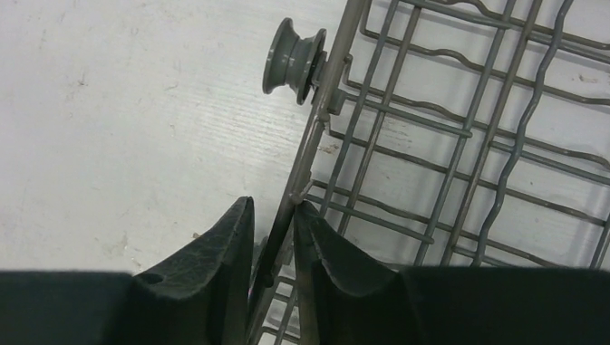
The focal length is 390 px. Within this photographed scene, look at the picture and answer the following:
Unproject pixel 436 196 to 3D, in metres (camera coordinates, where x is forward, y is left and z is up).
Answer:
(0.223, -0.072, -0.013)

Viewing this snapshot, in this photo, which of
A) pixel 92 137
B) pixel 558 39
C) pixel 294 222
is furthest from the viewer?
pixel 92 137

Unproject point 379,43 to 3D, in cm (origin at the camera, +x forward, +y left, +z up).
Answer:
(21.7, -4.1, 7.2)

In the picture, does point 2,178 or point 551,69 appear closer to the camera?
point 551,69

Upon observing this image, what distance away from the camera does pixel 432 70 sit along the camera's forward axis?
8.67 inches

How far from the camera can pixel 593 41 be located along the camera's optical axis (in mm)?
213

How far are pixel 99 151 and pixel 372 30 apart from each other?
0.593ft

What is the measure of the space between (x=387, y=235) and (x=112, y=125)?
0.18 m

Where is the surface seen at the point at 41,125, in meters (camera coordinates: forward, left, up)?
(0.239, 0.169, 0.030)

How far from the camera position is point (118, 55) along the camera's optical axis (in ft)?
0.77

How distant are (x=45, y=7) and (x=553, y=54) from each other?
302mm

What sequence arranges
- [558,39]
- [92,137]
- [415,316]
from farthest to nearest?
[92,137]
[558,39]
[415,316]

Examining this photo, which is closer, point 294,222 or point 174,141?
point 294,222

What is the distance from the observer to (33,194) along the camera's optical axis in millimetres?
241

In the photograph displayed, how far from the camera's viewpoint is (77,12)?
0.23m

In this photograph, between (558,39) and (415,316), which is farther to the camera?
(558,39)

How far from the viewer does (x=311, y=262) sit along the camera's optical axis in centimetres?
8.9

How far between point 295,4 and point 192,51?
0.07m

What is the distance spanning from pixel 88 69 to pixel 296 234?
0.19m

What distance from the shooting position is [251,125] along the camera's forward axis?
22.9 centimetres

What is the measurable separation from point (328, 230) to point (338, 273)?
30 mm

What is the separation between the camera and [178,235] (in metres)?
0.23

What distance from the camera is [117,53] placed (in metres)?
0.23
